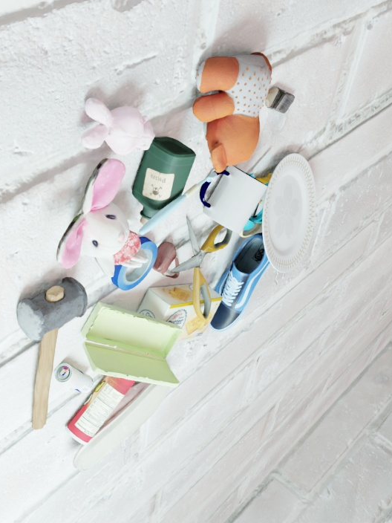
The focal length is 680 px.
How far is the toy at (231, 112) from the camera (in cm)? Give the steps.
Opposite edges: (244, 54), (217, 172)
Real span across the view ~ 18.5 cm
Apparent span = sqrt((244 - 217)**2 + (172 - 54)**2) = 121 px
Distance = focal length * real span / apparent span = 680 * 18.5 / 121 = 104.0 cm
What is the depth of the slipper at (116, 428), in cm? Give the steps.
Opposite edges: (76, 469), (164, 386)
Real span across the view ~ 24.3 cm
Apparent span = sqrt((164 - 76)**2 + (469 - 386)**2) = 121 px
Distance = focal length * real span / apparent span = 680 * 24.3 / 121 = 136.6 cm
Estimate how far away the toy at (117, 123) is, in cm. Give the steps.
Opposite edges: (85, 113), (152, 127)
Real span across the view ~ 8.7 cm
Apparent span = sqrt((152 - 85)**2 + (127 - 113)**2) = 68 px
Distance = focal length * real span / apparent span = 680 * 8.7 / 68 = 87.0 cm
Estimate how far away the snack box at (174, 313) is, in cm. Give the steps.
Opposite edges: (146, 290), (210, 322)
Real span across the view ~ 13.6 cm
Apparent span = sqrt((210 - 146)**2 + (322 - 290)**2) = 72 px
Distance = focal length * real span / apparent span = 680 * 13.6 / 72 = 128.4 cm
